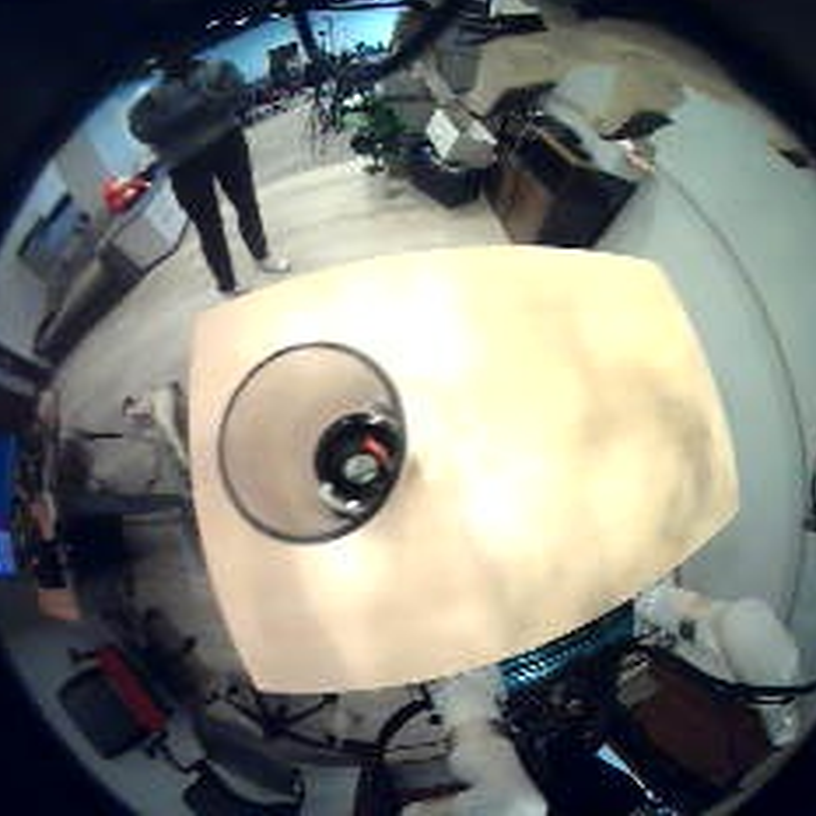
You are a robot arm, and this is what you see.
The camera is 38.5cm above the tabletop.
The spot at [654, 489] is 0.0cm above the tabletop.
